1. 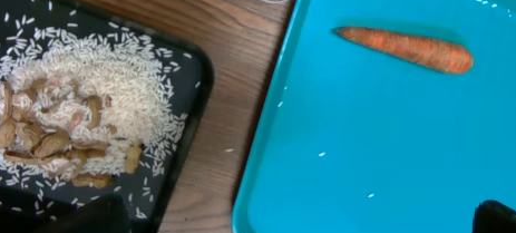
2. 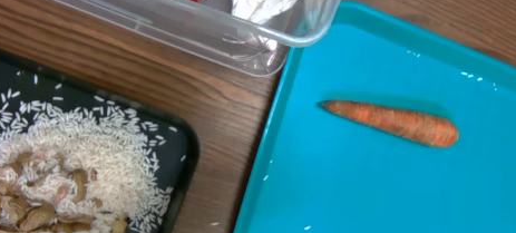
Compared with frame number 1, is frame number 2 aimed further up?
yes

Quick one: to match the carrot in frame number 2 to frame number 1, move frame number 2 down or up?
up

